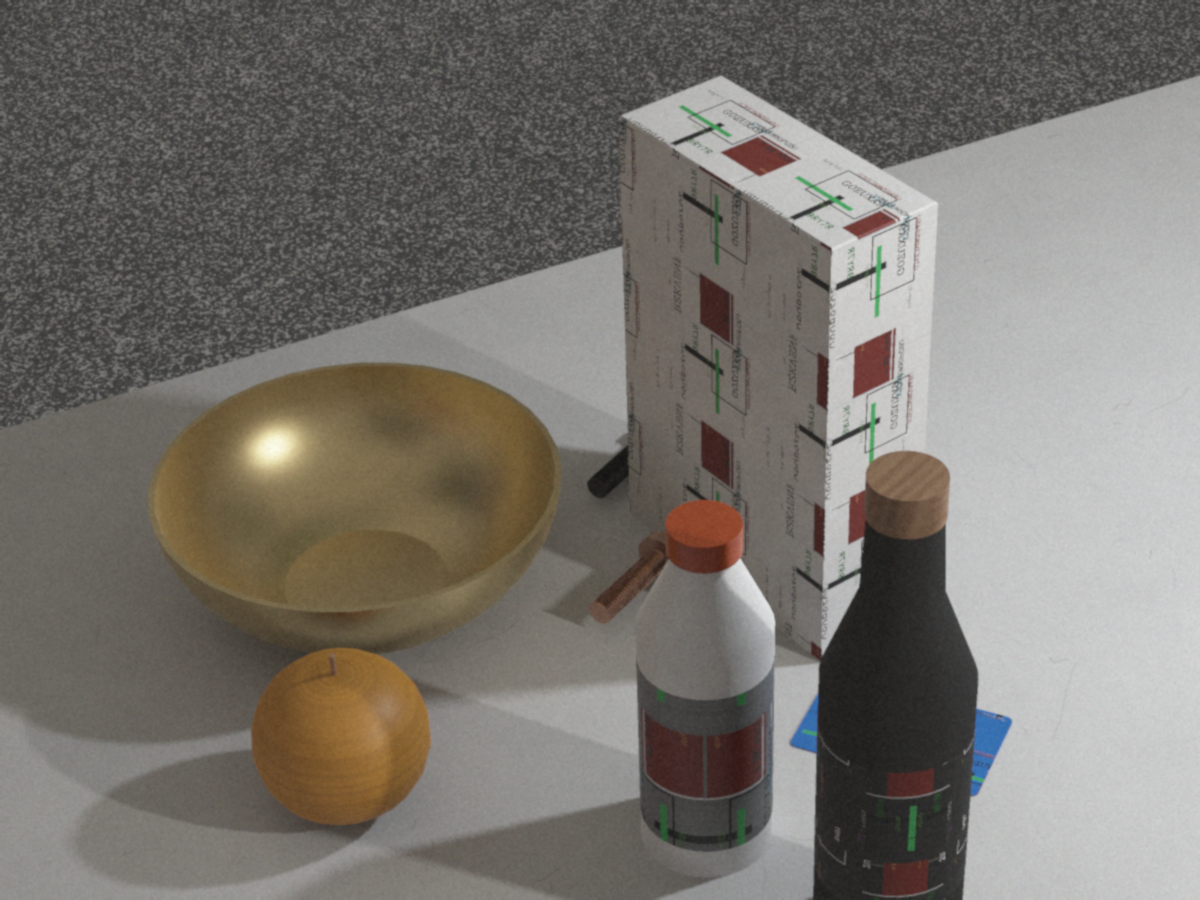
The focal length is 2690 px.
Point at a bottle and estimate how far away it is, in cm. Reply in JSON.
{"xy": [705, 700], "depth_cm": 106.0}
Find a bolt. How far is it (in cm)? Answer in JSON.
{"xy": [632, 579], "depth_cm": 125.2}
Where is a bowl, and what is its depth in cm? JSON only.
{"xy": [356, 504], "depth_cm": 131.8}
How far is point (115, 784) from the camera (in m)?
1.175
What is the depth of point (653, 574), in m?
1.261
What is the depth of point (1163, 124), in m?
1.609
